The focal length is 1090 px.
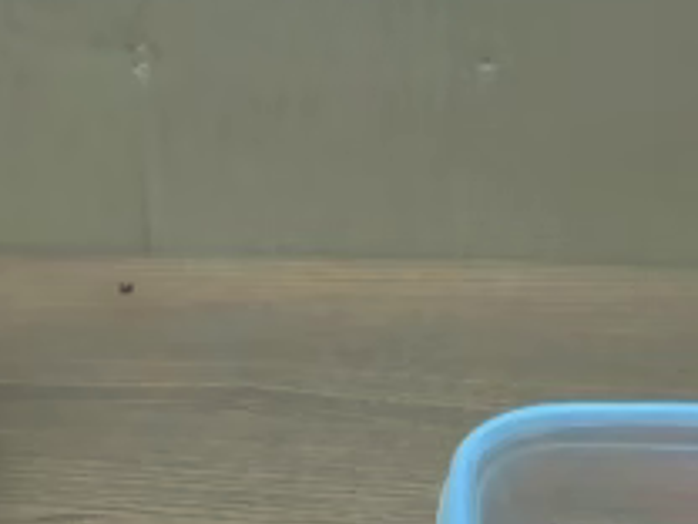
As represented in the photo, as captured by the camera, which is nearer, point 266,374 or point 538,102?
point 266,374

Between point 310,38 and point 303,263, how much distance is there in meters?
0.130

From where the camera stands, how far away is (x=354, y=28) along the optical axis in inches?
23.27

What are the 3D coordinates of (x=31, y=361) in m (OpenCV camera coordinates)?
(-0.159, 0.049, 0.532)

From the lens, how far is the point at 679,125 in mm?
598

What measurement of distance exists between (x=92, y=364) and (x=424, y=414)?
0.543 ft

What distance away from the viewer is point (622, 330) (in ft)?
1.841

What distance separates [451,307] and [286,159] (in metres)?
0.127

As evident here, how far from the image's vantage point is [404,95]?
0.603m

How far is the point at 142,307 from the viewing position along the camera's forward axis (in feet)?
1.930

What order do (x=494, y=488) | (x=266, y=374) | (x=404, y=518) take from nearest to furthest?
1. (x=494, y=488)
2. (x=404, y=518)
3. (x=266, y=374)

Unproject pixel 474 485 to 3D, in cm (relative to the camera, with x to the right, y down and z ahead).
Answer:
(3.5, 6.4, 31.7)

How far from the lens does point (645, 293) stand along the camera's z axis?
0.598 meters

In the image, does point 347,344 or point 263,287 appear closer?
point 347,344

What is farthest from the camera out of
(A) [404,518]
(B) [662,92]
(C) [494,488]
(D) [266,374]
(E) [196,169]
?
(E) [196,169]

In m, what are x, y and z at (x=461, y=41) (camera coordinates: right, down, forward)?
(0.058, -0.117, 0.589)

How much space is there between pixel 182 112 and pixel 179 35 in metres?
0.044

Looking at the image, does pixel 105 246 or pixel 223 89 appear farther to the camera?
pixel 105 246

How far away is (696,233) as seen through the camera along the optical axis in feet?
2.034

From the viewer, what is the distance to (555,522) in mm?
352

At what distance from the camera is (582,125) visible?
23.70 inches

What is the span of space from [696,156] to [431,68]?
5.86 inches

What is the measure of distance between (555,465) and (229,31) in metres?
0.340
